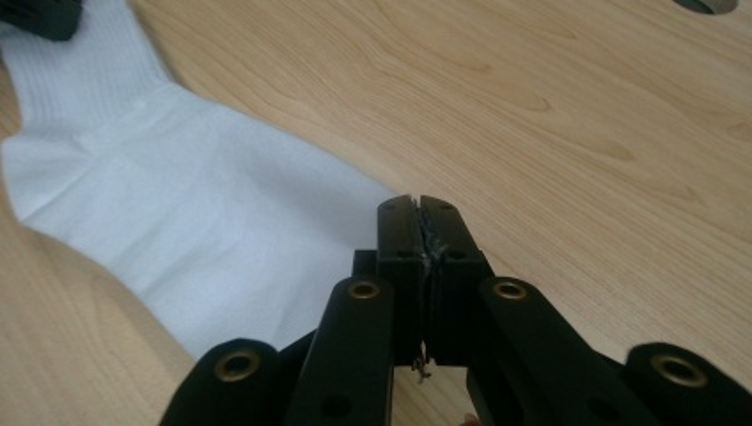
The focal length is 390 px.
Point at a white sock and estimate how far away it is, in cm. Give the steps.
Pixel: (220, 213)
Opposite edges: (101, 263), (216, 103)
Size in the image = sqrt((216 - 101)^2 + (263 - 103)^2) = 197 px
Real size: about 9.4 cm
Depth = focal length * real size / size in the image = 390 * 9.4 / 197 = 18.6 cm
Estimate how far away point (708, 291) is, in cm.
17.3
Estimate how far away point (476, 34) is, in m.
0.24
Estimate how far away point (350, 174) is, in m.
0.18
